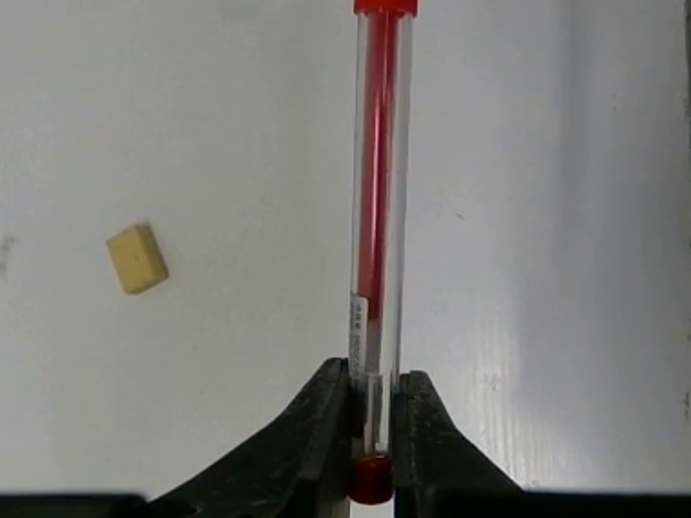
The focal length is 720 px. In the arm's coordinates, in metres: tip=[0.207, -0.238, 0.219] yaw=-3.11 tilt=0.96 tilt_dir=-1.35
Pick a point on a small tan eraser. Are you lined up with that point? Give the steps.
Small tan eraser: at (139, 265)
Spot straight below the gripper: (505, 361)
Offset right in the image: about -0.197 m
Offset up in the image: about 0.050 m
Image right, in the arm's axes = (cos(yaw), sin(yaw)) = (cos(-3.11), sin(-3.11)) = (-1.000, -0.032)
Image up, in the arm's axes = (-sin(yaw), cos(yaw)) = (0.032, -1.000)
Move = offset right * image right + offset up * image up = -0.197 * (-1.000, -0.032) + 0.050 * (0.032, -1.000) = (0.199, -0.044) m
New position = tip + move = (0.207, -0.238) + (0.199, -0.044) = (0.406, -0.282) m
Distance to move = sqrt(0.199^2 + (-0.044)^2) = 0.204 m
Lined up (within 0.02 m)? 0.204 >= 0.02, so no
